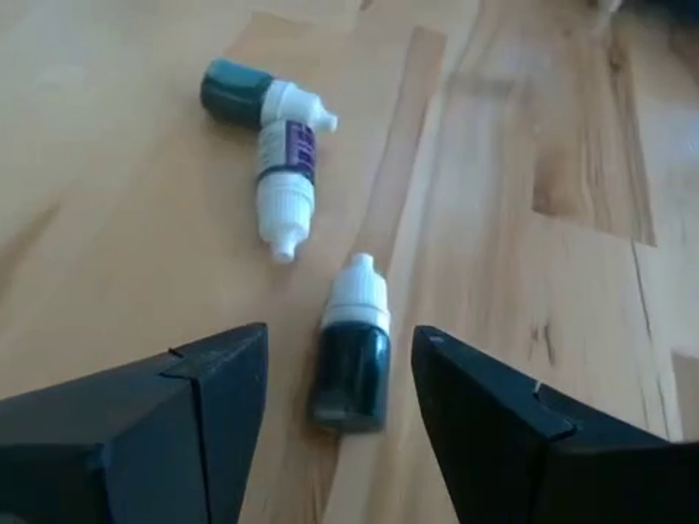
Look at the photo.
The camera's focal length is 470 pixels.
What's the camera's distance to the white cap at x=357, y=299 in mm? Answer in JSON. Answer: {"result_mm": 121}
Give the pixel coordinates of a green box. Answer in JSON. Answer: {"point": null}
Find the purple-labelled bottle. Give the pixel, then the depth in mm. Answer in JSON. Answer: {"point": [291, 166], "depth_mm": 140}
